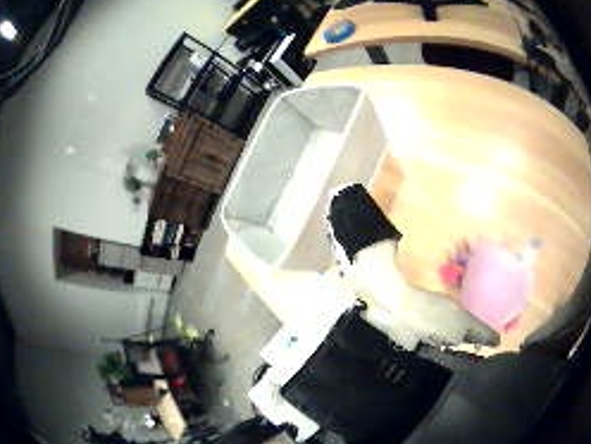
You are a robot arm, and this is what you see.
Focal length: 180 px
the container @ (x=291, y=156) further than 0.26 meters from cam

yes

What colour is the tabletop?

Light wood brown

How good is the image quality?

The image is blurry and low in resolution, with overexposed patches on the table.

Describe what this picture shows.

A tilted wide-angle view of a room shows a light wooden table with an open bin and a few small colourful items on it, part of a robot gripper in front, and shelves and plants in the background.

